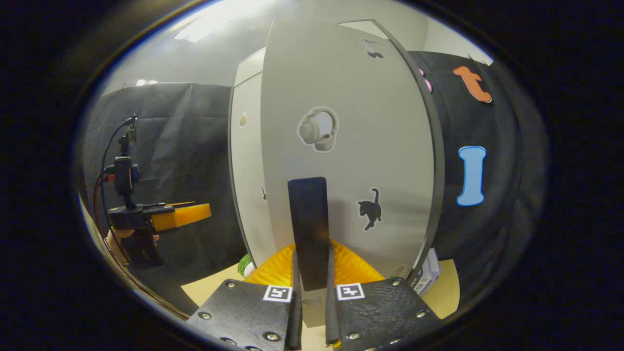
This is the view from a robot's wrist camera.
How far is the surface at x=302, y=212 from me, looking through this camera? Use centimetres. 11.9
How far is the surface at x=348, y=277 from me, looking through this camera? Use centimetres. 8.2
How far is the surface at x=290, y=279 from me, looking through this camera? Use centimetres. 8.1
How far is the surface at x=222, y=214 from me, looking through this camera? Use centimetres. 64.3
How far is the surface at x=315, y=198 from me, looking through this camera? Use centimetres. 11.9
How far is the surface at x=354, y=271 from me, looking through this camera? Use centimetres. 8.8
